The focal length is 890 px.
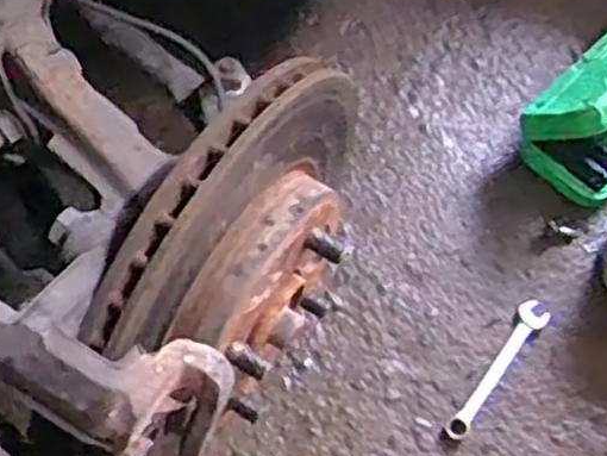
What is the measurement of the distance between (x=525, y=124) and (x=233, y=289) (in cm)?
53.4

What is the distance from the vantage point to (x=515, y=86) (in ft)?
3.006

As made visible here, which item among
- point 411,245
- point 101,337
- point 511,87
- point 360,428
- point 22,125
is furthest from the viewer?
point 511,87

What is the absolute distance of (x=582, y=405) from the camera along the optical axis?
766 mm

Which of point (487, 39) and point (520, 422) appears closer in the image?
point (520, 422)

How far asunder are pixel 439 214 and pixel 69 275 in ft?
1.800

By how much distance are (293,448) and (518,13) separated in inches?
20.23

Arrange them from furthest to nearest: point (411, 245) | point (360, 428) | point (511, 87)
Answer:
1. point (511, 87)
2. point (411, 245)
3. point (360, 428)

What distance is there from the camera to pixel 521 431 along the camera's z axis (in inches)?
29.65

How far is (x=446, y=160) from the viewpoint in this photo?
869 millimetres

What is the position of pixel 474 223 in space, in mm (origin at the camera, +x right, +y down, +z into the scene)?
(158, -4, 841)

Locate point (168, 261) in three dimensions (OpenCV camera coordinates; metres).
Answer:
(-0.053, 0.013, 0.346)

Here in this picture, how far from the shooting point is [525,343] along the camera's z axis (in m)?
0.787

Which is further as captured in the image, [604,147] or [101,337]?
[604,147]

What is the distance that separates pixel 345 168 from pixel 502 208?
15.2 cm

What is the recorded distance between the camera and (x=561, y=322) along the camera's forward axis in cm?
79.2

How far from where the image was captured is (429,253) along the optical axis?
2.695 ft

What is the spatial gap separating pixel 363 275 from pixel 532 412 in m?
0.185

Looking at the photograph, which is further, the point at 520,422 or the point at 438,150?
the point at 438,150

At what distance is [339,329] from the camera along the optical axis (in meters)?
0.780

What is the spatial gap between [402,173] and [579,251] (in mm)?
175

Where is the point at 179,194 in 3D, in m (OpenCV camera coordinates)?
(-0.049, -0.013, 0.346)

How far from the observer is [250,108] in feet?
1.219
